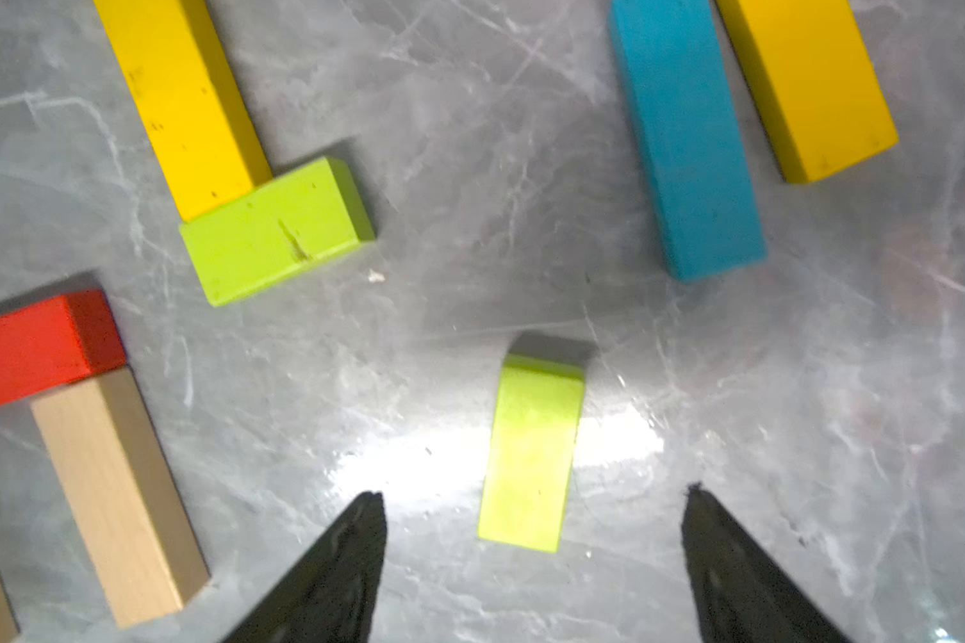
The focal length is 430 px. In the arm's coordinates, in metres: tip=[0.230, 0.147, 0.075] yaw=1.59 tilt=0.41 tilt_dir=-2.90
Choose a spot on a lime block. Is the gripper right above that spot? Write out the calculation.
Lime block: pixel (529, 455)
Spot straight below the gripper: (531, 418)
Error right in the image ≈ -0.001 m
Error up in the image ≈ -0.012 m
Image right, in the arm's axes = (cos(yaw), sin(yaw)) = (cos(1.59), sin(1.59)) = (-0.019, 1.000)
Image up, in the arm's axes = (-sin(yaw), cos(yaw)) = (-1.000, -0.019)
Move = error right × image right + error up × image up = -0.001 × (-0.019, 1.000) + (-0.012) × (-1.000, -0.019) = (0.012, -0.001) m
New position = tip + move = (0.230, 0.147) + (0.012, -0.001) = (0.242, 0.146) m
Distance to move = √(0.012² + (-0.001)²) = 0.012 m
Lined up (within 0.02 m)? 0.012 < 0.02, so yes
